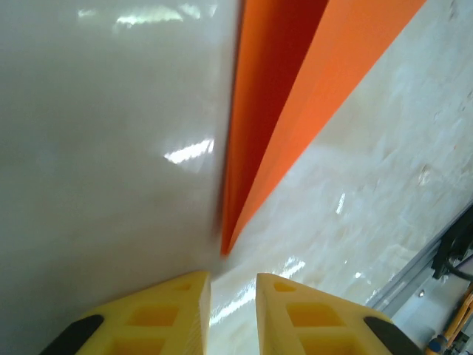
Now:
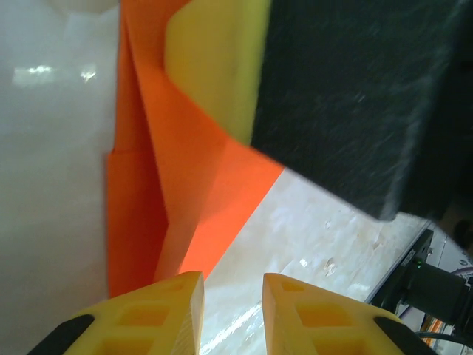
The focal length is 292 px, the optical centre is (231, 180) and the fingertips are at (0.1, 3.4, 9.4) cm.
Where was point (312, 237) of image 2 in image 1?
[419, 126]
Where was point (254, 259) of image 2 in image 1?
[366, 131]
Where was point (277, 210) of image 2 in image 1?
[401, 68]
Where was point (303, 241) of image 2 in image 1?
[411, 128]
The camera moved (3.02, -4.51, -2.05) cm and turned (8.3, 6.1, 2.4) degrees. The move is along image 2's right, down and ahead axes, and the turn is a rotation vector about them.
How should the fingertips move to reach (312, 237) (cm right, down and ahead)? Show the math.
Match in image 1: (419, 126)
Lens distortion: small
Without the rotation = (419, 126) rotated by (-8.3, -6.1, -2.4) degrees = (374, 164)
Shift in y = 164 - 237 = -73 px
Pixels from centre = 164 - 180 = -16 px
Depth = (focal length × move down - pixels from centre × move ahead) / shift = (292 × (-4.51) - (-16) × (-2.05)) / (-73) = (-1316.92 - 32.8) / (-73) = -1349.72 / (-73) = 18.5 cm
Right of the camera = (x - centre x) × depth / focal length = (312 - 231) × 18.5 / 292 = 5.1 cm
Down from the camera = (y - centre y) × depth / focal length = (237 - 180) × 18.5 / 292 = 3.6 cm
Offset = (right, down, depth) - fingertips = (5.1, 3.6, 18.5) - (0.1, 3.4, 9.4) = (5.0, 0.2, 9.1) cm
Between the fingers? no
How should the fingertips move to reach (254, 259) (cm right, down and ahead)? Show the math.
Match in image 1: (366, 131)
Lens distortion: small
Without the rotation = (366, 131) rotated by (-8.3, -6.1, -2.4) degrees = (327, 170)
Shift in y = 170 - 259 = -89 px
Pixels from centre = 170 - 180 = -10 px
Depth = (focal length × move down - pixels from centre × move ahead) / shift = (292 × (-4.51) - (-10) × (-2.05)) / (-89) = (-1316.92 - 20.5) / (-89) = -1337.42 / (-89) = 15.0 cm
Right of the camera = (x - centre x) × depth / focal length = (254 - 231) × 15.0 / 292 = 1.2 cm
Down from the camera = (y - centre y) × depth / focal length = (259 - 180) × 15.0 / 292 = 4.1 cm
Offset = (right, down, depth) - fingertips = (1.2, 4.1, 15.0) - (0.1, 3.4, 9.4) = (1.1, 0.7, 5.6) cm
Between the fingers? no
